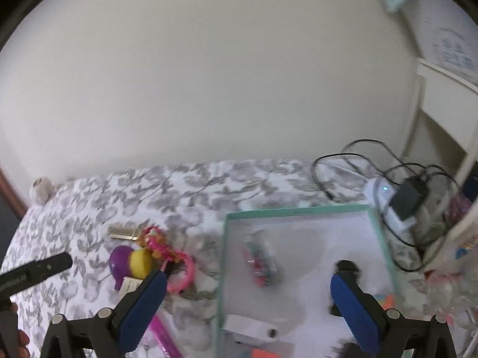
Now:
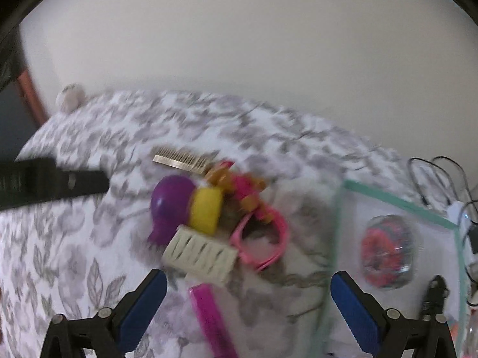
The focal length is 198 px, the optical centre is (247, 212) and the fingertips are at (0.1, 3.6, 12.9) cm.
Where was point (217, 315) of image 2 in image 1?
[159, 326]
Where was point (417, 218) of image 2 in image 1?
[313, 217]
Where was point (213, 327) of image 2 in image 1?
[159, 334]
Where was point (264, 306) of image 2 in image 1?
[187, 316]
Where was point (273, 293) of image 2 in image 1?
[191, 306]
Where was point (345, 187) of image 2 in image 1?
[228, 219]
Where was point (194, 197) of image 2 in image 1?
[130, 258]
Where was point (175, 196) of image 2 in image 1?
[120, 259]
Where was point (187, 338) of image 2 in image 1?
[148, 345]
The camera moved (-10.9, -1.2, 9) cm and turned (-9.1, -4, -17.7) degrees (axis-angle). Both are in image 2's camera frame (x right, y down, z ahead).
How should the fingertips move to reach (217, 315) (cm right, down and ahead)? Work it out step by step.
Same point in image 1: (159, 326)
Lens distortion: too large to triangulate
Estimated depth ≈ 14.8 cm
Right of the camera ≈ -2.5 cm
Down from the camera ≈ 8.6 cm
From the fingertips = (right, down, depth) − fingertips = (-2.5, 8.6, 14.8) − (0.1, 3.6, 12.9) = (-2.6, 5.0, 1.9) cm
Between the fingers? no
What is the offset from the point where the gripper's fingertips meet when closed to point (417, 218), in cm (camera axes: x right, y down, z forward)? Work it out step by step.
Same point in image 1: (313, 217)
Lens distortion: too large to triangulate
Estimated depth ≈ 19.8 cm
Right of the camera ≈ 23.5 cm
Down from the camera ≈ 0.8 cm
From the fingertips = (right, down, depth) − fingertips = (23.5, 0.8, 19.8) − (0.1, 3.6, 12.9) = (23.4, -2.8, 6.9) cm
Between the fingers? no
